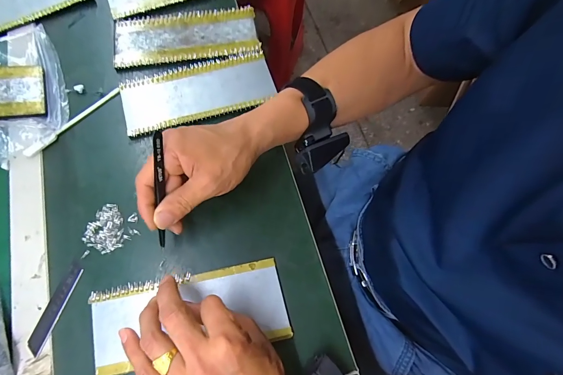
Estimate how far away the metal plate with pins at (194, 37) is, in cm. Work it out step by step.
Opposite edges: (114, 45), (255, 28)
Physical size ≈ 20.1 cm
Size in the image = sqrt((255 - 114)^2 + (45 - 28)^2) = 142 px
Focal length ≈ 290 px
Distance from the camera = focal length * physical size / size in the image = 290 * 20.1 / 142 = 41.0 cm
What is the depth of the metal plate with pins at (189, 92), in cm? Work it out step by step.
Opposite edges: (123, 112), (271, 75)
Physical size ≈ 20.0 cm
Size in the image = sqrt((271 - 123)^2 + (112 - 75)^2) = 153 px
Distance from the camera = focal length * physical size / size in the image = 290 * 20.0 / 153 = 37.9 cm
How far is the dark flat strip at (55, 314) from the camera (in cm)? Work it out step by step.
Opposite edges: (80, 260), (31, 352)
Physical size ≈ 11.3 cm
Size in the image = sqrt((80 - 31)^2 + (352 - 260)^2) = 104 px
Distance from the camera = focal length * physical size / size in the image = 290 * 11.3 / 104 = 31.5 cm
